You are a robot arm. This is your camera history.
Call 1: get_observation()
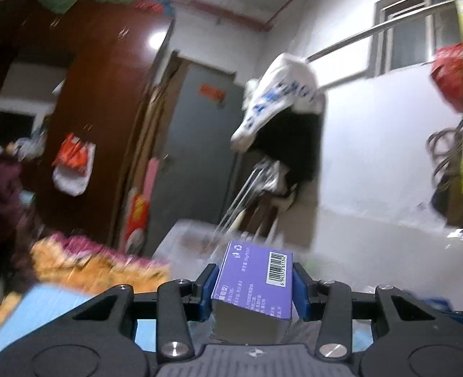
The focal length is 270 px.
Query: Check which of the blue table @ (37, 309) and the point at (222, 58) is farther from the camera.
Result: The point at (222, 58)
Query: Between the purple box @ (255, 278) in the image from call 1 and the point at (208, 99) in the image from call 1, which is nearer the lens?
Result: The purple box @ (255, 278) in the image from call 1
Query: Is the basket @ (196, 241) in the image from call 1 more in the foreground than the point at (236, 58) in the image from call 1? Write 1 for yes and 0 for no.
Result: 1
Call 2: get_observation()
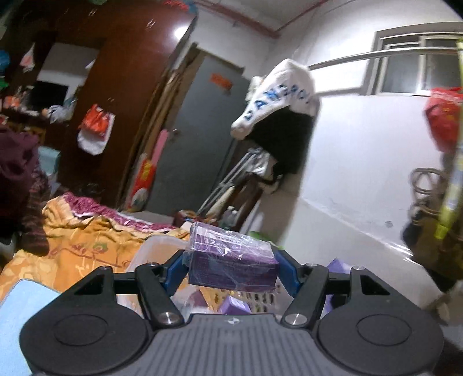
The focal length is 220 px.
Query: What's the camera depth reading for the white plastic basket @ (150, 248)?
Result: 0.28 metres
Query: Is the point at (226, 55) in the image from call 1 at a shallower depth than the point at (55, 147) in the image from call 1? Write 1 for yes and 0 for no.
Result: 0
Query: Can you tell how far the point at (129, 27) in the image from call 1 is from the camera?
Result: 2.06 metres
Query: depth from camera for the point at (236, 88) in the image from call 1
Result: 2.78 metres
